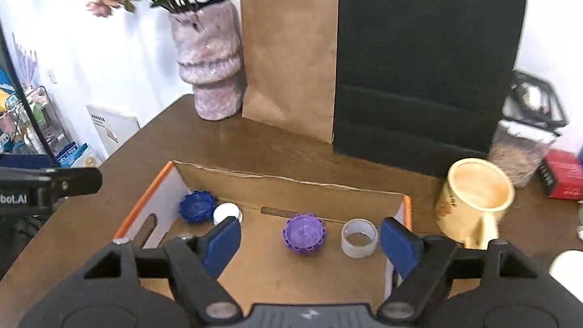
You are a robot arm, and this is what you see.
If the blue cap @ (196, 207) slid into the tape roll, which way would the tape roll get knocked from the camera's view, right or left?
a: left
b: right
b
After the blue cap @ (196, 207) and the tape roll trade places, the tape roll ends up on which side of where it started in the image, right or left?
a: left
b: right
a
